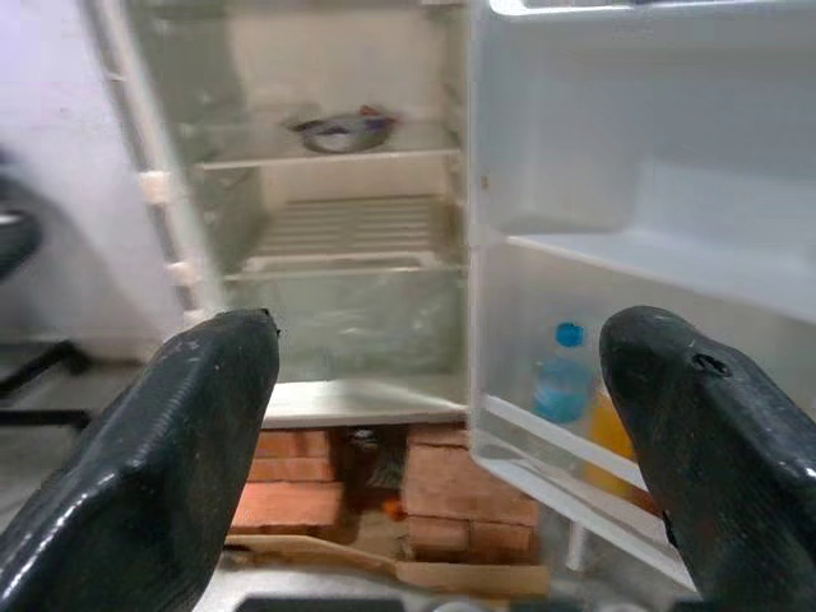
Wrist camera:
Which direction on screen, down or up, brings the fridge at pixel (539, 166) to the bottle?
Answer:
down
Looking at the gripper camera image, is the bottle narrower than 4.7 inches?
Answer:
yes
